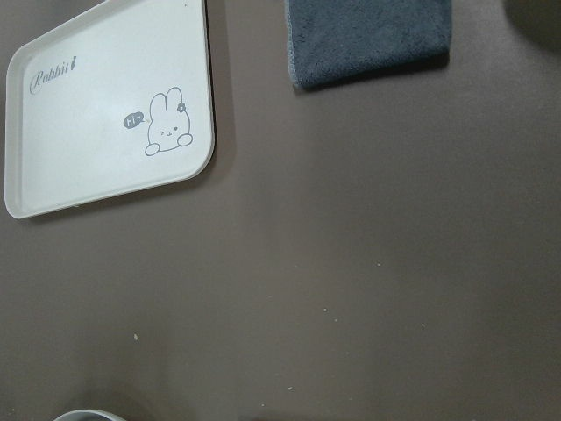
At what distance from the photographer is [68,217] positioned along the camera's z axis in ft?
1.50

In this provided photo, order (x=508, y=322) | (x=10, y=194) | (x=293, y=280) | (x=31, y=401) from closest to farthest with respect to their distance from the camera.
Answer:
1. (x=508, y=322)
2. (x=293, y=280)
3. (x=31, y=401)
4. (x=10, y=194)

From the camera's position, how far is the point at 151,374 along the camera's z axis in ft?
1.26

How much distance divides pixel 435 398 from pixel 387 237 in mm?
113

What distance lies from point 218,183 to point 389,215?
0.516 feet

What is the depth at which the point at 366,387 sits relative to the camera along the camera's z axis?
29.5 cm

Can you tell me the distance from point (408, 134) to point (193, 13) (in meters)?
0.25

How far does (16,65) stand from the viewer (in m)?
0.52

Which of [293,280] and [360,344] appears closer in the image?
[360,344]

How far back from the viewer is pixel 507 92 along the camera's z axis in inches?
10.75

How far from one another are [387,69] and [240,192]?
0.16 metres

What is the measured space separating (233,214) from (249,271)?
0.05 metres

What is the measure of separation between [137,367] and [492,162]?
1.171ft

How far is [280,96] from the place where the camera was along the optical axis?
35.2cm

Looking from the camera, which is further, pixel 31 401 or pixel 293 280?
pixel 31 401

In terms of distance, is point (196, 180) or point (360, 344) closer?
point (360, 344)

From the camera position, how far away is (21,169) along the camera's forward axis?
0.50 m

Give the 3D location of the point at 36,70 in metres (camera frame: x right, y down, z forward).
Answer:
(-0.310, -0.175, 0.510)

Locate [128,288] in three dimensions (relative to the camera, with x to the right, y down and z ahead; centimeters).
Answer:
(-15.4, 8.0, 40.8)

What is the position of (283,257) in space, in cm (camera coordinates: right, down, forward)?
(0.2, 4.0, 33.5)

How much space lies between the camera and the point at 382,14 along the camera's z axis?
306 mm

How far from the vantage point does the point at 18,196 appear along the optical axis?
0.50 meters

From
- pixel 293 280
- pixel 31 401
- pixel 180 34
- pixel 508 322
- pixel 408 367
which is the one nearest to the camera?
pixel 508 322
